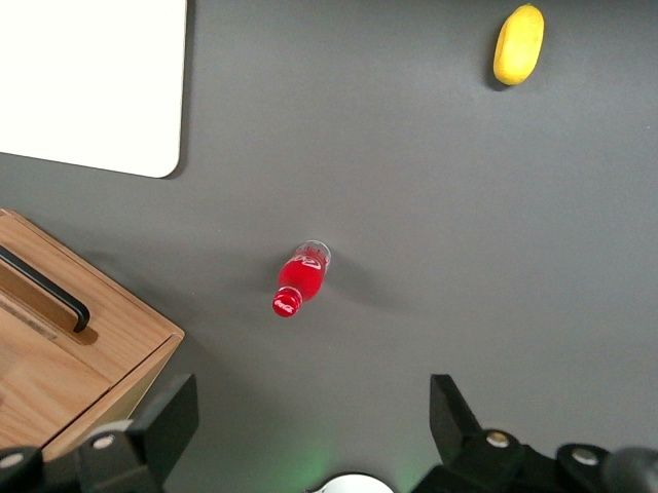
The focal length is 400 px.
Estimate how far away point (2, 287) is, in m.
0.50
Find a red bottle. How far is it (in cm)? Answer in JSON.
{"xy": [298, 277], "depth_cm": 46.4}
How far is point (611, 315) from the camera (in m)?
0.59
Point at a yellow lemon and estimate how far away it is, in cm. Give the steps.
Pixel: (517, 43)
Edges: (498, 39), (539, 51)
Apparent size = sqrt((539 - 498)^2 + (51 - 39)^2) = 43 px
True size ≈ 5.1 cm
Depth = focal length * true size / apparent size = 400 * 5.1 / 43 = 47.4 cm
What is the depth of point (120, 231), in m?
0.61
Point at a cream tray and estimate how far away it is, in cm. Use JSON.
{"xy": [82, 77], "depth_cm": 55.8}
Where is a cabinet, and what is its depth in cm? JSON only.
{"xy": [72, 359], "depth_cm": 47.3}
